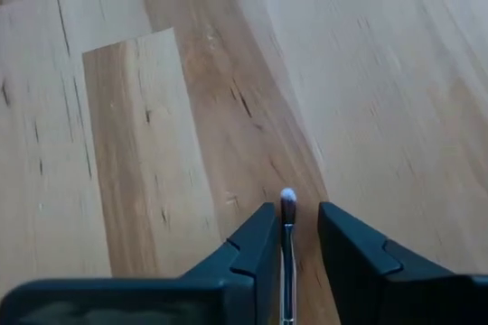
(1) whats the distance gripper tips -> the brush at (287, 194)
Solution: Roughly 0.9 cm
